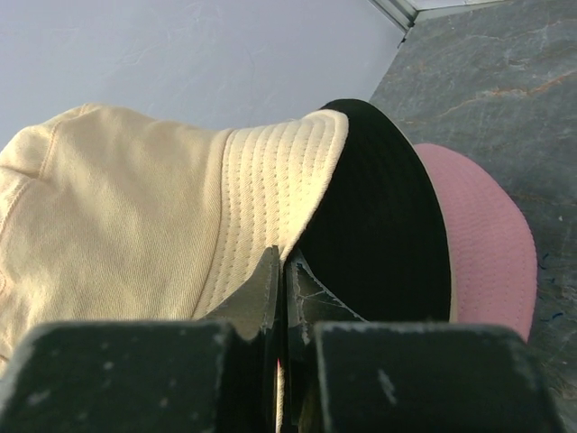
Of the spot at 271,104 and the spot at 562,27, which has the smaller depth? Comparing how far the spot at 271,104 and the spot at 562,27 are from the camera, the nearer is the spot at 562,27.
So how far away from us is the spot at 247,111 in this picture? The z-distance from the camera to the spot at 247,111 is 635 mm.
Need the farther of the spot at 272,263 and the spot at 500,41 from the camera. When the spot at 272,263 and the spot at 500,41 are compared by camera distance, the farther is the spot at 500,41.
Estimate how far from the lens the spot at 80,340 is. The scene depth at the spot at 80,340 is 33 mm.
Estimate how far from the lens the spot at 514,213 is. The spot at 514,213 has a depth from the camera of 199 mm.
